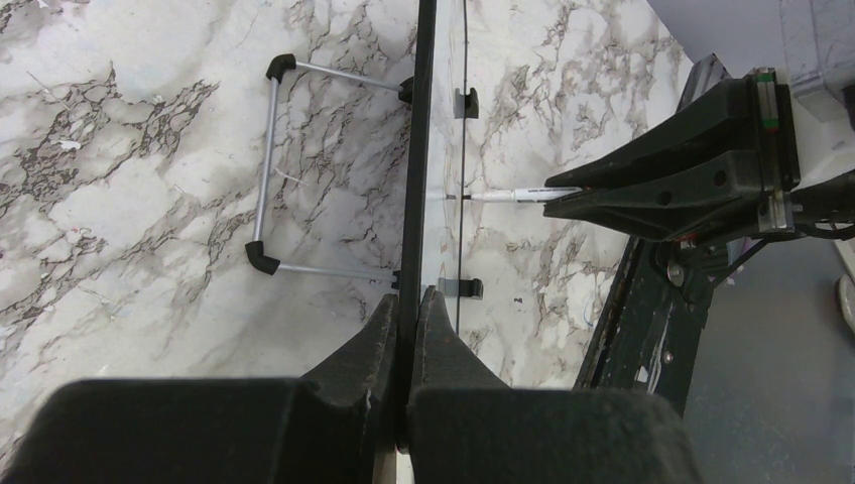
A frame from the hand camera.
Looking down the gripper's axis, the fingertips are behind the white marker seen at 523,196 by 5.1 inches.
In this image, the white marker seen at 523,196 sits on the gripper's right.
